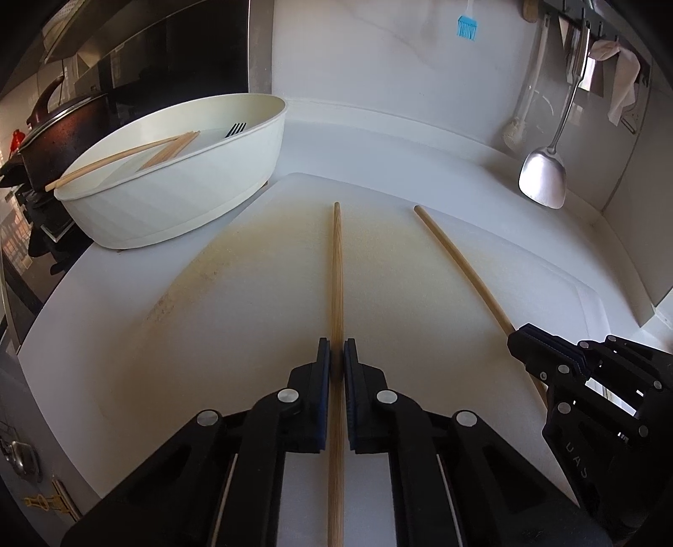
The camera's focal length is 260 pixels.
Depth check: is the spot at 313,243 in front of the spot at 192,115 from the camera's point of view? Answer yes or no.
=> yes
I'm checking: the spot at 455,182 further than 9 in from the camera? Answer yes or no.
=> yes
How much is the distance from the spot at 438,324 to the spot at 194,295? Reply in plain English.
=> Measured in 3D, the distance from the spot at 438,324 to the spot at 194,295 is 6.0 in.
